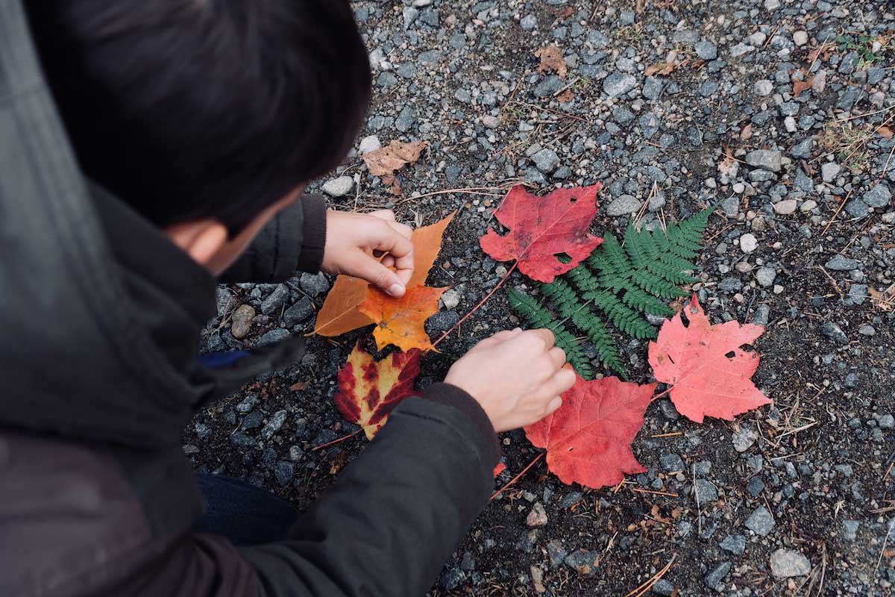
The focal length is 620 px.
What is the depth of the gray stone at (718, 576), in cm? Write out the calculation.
Edge pixels: (729, 561), (715, 590)
True size ≈ 9.0 cm
Size in the image = sqrt((729 - 715)^2 + (590 - 561)^2) = 32 px
Depth = focal length * true size / size in the image = 620 * 9.0 / 32 = 174.4 cm
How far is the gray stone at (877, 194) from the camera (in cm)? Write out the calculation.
Edge pixels: (863, 196), (891, 196)
True size ≈ 9.3 cm
Size in the image = 891 - 863 = 28 px
Depth = focal length * true size / size in the image = 620 * 9.3 / 28 = 205.9 cm
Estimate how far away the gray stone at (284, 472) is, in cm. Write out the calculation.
Edge pixels: (284, 460), (284, 486)
True size ≈ 8.3 cm
Size in the image = 486 - 460 = 26 px
Depth = focal length * true size / size in the image = 620 * 8.3 / 26 = 197.9 cm
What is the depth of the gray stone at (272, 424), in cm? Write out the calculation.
Edge pixels: (286, 410), (263, 437)
True size ≈ 11.7 cm
Size in the image = sqrt((286 - 263)^2 + (437 - 410)^2) = 35 px
Depth = focal length * true size / size in the image = 620 * 11.7 / 35 = 207.3 cm
